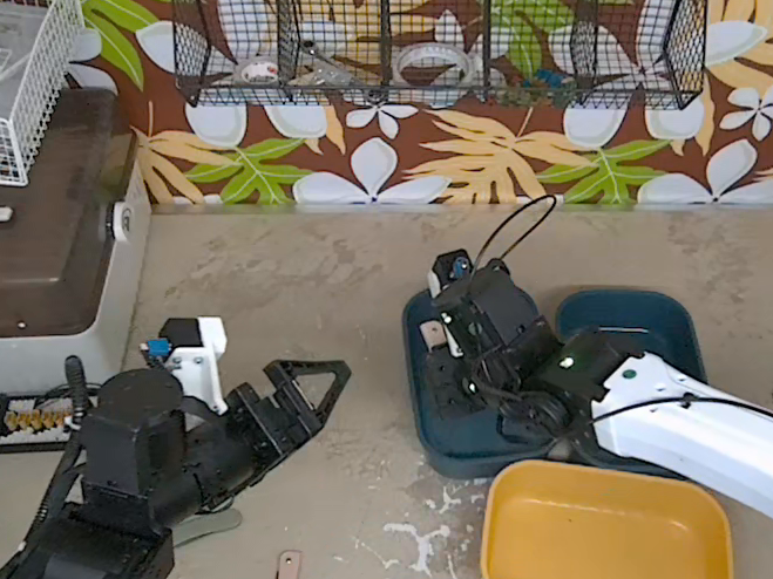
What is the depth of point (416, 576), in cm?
89.5
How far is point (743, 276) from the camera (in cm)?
116.1
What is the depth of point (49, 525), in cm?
58.2
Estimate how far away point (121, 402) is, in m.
0.574
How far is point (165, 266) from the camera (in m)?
1.166
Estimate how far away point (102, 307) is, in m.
0.954
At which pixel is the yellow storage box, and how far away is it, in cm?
(636, 554), 89.9 cm
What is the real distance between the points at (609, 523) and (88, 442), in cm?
58.2
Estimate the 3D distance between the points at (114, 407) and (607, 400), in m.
0.333
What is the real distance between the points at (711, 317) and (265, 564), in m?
0.634
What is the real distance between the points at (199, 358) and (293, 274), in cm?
46.4
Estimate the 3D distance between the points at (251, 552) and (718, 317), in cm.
64.8
